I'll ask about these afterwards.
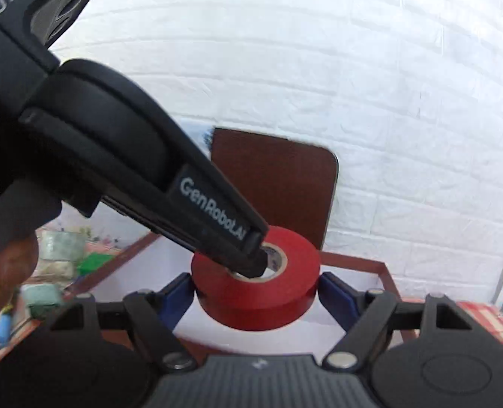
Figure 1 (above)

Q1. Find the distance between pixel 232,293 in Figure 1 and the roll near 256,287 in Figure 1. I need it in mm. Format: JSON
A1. {"estimate_mm": 11}

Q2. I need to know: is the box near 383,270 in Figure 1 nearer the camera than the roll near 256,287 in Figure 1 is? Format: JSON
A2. {"estimate": false}

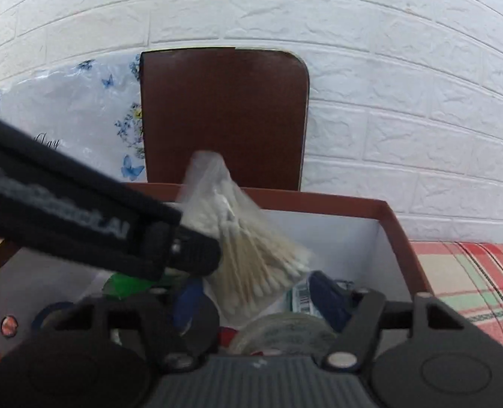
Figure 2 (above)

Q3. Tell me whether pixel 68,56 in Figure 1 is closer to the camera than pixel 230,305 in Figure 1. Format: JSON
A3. {"estimate": false}

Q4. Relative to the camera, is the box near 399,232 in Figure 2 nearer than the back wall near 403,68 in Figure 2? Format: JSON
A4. {"estimate": true}

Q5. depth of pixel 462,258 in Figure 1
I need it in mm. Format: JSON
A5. {"estimate_mm": 450}

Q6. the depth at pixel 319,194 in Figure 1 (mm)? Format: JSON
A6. {"estimate_mm": 447}

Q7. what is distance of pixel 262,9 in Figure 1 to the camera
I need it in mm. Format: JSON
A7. {"estimate_mm": 417}

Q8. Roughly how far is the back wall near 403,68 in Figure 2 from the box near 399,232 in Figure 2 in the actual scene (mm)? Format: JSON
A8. {"estimate_mm": 266}

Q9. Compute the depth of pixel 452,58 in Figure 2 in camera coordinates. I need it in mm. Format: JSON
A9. {"estimate_mm": 282}

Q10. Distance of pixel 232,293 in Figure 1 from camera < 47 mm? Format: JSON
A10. {"estimate": false}

